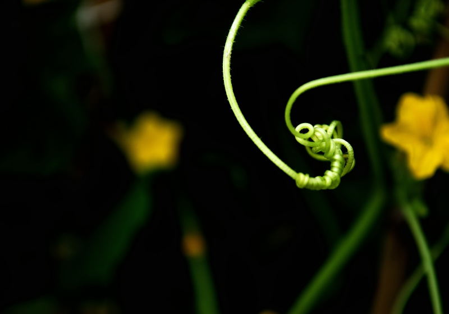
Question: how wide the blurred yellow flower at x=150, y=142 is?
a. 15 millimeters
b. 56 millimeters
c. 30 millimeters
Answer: c.

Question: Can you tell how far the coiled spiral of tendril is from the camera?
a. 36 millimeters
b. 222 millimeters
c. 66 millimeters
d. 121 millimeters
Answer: b.

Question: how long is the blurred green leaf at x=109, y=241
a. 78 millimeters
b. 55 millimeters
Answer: b.

